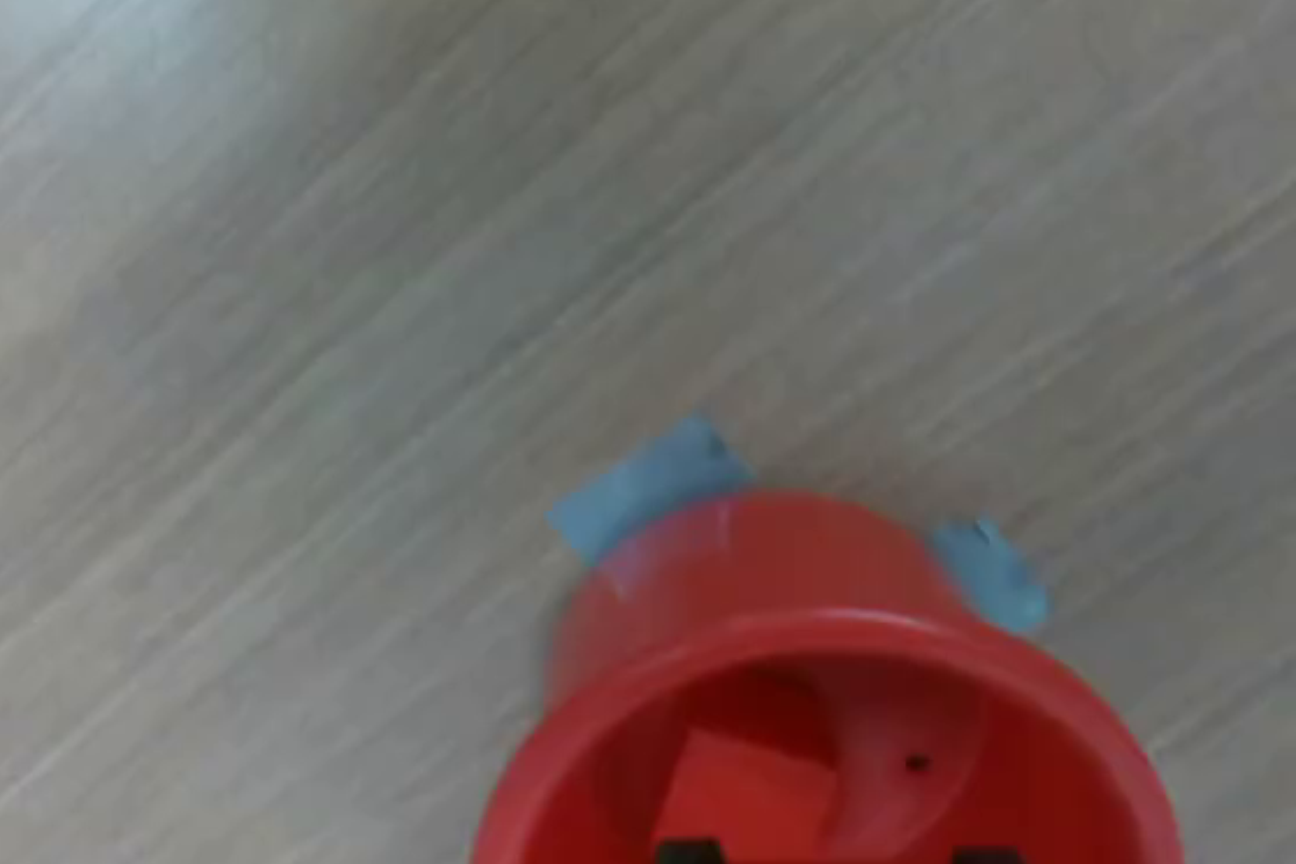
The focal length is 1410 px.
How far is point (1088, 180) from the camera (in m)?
0.233
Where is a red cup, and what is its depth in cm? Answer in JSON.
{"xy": [776, 681], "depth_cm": 25.2}
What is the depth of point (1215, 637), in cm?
25.7
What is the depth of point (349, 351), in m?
0.246
